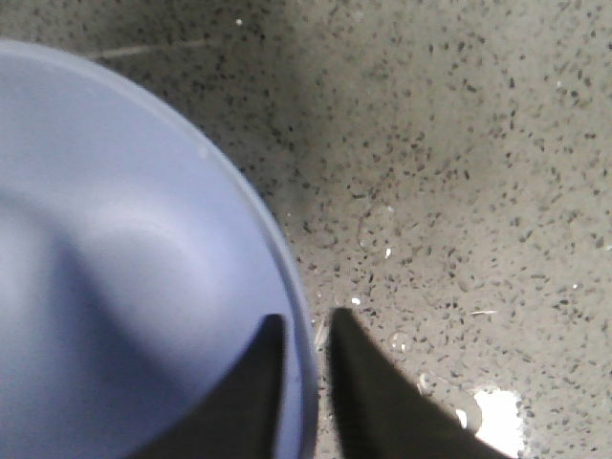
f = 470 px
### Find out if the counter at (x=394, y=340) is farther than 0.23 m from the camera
no

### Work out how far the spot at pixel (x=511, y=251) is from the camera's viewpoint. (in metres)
Maybe 0.166 m.

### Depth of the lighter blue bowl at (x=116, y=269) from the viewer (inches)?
About 6.7 in.

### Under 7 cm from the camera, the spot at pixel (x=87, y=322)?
no

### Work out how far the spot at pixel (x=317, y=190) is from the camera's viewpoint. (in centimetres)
Around 17.1 cm.

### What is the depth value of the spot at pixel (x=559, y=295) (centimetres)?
Its depth is about 16.5 cm.

